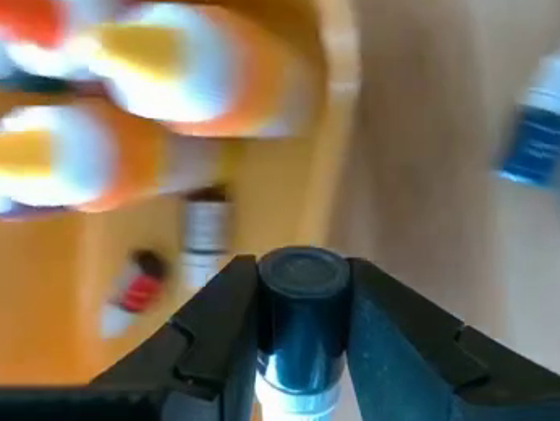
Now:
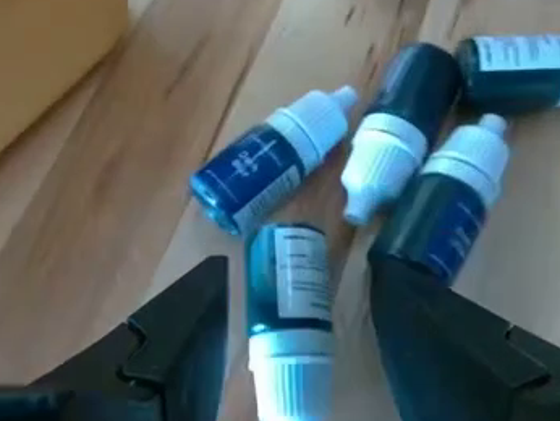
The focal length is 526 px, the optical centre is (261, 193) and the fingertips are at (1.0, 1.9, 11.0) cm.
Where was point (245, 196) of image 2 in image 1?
[555, 172]
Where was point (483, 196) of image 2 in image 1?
out of view
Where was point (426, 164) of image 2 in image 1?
out of view
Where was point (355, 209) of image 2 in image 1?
out of view
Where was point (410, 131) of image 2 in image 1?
out of view
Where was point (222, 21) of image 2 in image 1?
[422, 12]
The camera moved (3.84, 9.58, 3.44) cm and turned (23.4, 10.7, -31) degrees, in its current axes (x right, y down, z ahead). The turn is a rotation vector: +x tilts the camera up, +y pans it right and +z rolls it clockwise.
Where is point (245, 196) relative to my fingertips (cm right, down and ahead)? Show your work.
Same point in image 1: (555, 172)
Lens distortion: small
With the camera's turn undone = (555, 172) rotated by (-23.4, -10.7, 31) degrees = (377, 520)
Disparity in y = 520 - 196 = 324 px
Pixels from centre = 520 - 193 = 327 px
Depth = (focal length * move down - pixels from centre * move ahead) / disparity = (526 * 9.58 - 327 * 3.44) / 324 = (5039.08 - 1124.88) / 324 = 3914.2 / 324 = 12.1 cm
Right of the camera = (x - centre x) * depth / focal length = (245 - 261) * 12.1 / 526 = -0.4 cm
Down from the camera = (y - centre y) * depth / focal length = (196 - 193) * 12.1 / 526 = 0.1 cm
From the fingertips = (right, down, depth) - fingertips = (-0.4, 0.1, 12.1) - (1.0, 1.9, 11.0) = (-1.4, -1.8, 1.1) cm
Between the fingers? no
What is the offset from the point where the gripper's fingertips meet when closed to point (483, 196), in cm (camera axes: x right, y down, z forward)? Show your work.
Same point in image 1: out of view, so can't triangulate
Depth: about 11.5 cm
Right of the camera = (x - centre x) * depth / focal length = (483 - 261) * 11.5 / 526 = 4.9 cm
Down from the camera = (y - centre y) * depth / focal length = (196 - 193) * 11.5 / 526 = 0.1 cm
From the fingertips = (right, down, depth) - fingertips = (4.9, 0.1, 11.5) - (1.0, 1.9, 11.0) = (3.9, -1.8, 0.5) cm
Between the fingers? maybe
